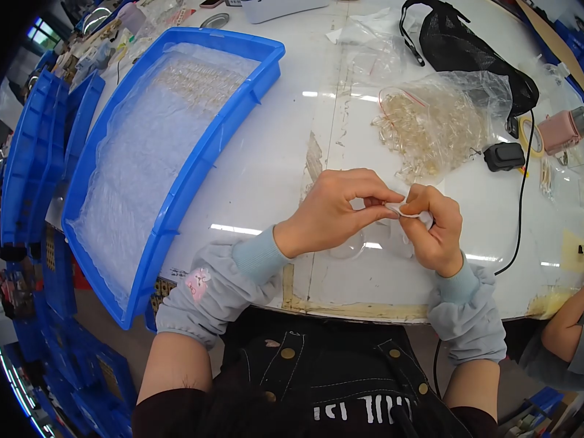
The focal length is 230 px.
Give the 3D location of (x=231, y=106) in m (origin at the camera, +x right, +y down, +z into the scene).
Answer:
(-0.085, -0.151, 0.269)

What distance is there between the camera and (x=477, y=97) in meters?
0.246

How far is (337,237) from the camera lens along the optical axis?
0.761 ft

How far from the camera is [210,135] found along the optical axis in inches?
10.61

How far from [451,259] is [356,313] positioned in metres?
0.161

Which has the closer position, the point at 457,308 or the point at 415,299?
the point at 457,308

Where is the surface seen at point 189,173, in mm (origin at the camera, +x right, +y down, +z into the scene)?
(-138, -60, 274)

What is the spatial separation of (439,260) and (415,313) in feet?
0.453

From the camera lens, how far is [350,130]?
0.318 metres

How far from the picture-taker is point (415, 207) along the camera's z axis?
20.8cm

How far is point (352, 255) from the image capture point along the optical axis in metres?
0.306

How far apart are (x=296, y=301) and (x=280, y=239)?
0.405ft

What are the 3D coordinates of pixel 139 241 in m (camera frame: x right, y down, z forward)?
(-0.291, 0.040, 0.353)

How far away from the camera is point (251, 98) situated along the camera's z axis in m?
0.305

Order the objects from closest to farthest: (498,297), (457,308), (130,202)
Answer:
(457,308), (498,297), (130,202)

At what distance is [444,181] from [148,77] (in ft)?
2.190

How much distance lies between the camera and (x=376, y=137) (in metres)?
0.311

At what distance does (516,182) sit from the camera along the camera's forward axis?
25.9 cm

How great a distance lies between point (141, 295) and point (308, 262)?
0.283 metres

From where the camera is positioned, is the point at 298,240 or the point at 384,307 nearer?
the point at 298,240

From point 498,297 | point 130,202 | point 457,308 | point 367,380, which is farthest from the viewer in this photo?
point 130,202

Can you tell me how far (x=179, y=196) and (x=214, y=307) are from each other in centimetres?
15.5

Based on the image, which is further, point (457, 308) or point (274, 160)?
point (274, 160)
